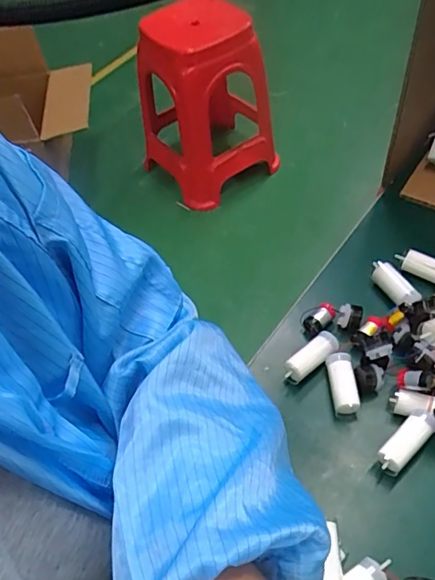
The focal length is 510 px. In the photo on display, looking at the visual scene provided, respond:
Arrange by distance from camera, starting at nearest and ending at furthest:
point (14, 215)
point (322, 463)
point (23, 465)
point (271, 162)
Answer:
point (23, 465)
point (14, 215)
point (322, 463)
point (271, 162)

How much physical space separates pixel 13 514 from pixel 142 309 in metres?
0.154

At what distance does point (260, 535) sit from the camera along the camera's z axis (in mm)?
214

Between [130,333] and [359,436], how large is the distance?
0.643 feet

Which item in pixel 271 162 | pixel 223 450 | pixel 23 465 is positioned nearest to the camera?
pixel 23 465

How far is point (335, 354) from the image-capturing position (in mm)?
414

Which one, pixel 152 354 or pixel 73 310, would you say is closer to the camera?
pixel 73 310

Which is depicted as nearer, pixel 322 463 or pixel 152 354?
pixel 152 354

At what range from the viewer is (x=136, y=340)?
0.340 metres

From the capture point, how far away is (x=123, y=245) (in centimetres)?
33.7

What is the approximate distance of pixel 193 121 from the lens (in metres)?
1.528

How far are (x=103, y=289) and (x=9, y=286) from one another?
2.73 inches

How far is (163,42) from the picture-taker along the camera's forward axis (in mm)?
1446

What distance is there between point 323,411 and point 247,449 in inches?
5.34

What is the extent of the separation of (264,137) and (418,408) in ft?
4.531

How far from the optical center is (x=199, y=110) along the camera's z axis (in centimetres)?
150.6

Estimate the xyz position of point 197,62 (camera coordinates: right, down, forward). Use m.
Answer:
(-0.053, -0.599, 1.469)

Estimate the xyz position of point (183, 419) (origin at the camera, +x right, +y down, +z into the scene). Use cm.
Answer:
(-2.0, 7.6, 29.3)

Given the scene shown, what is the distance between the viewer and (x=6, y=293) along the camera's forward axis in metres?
0.238

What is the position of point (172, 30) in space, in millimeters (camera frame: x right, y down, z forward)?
(-114, -666, 1444)

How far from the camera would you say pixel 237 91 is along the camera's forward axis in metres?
1.745

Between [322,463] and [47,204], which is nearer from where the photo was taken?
[47,204]

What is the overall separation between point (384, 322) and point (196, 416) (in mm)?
207
